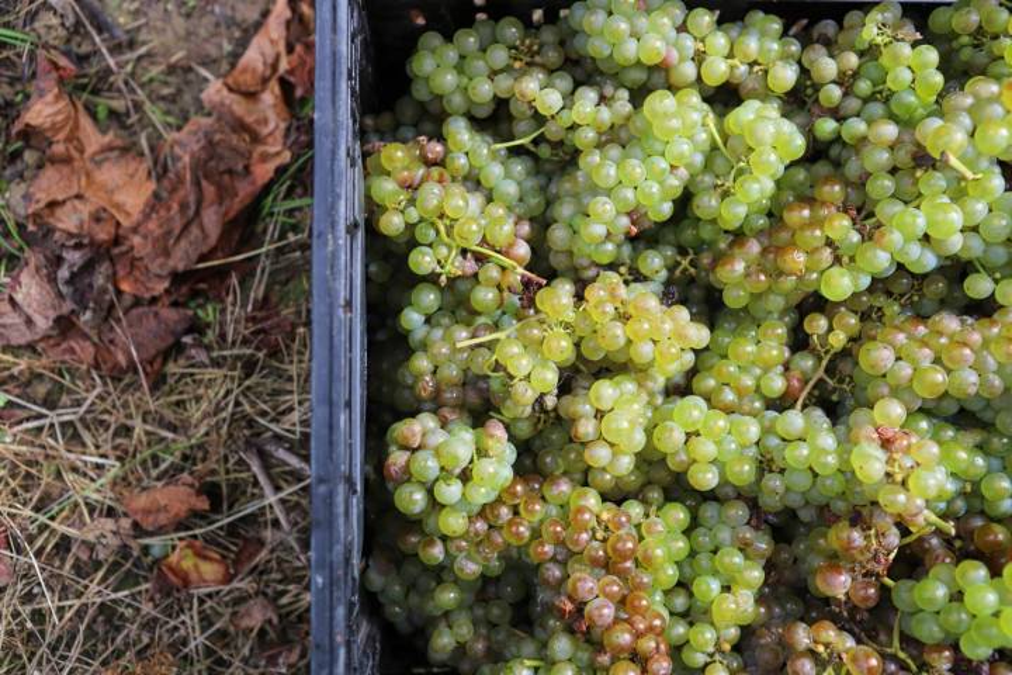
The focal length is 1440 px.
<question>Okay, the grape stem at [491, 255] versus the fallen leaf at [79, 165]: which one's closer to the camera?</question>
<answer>grape stem</answer>
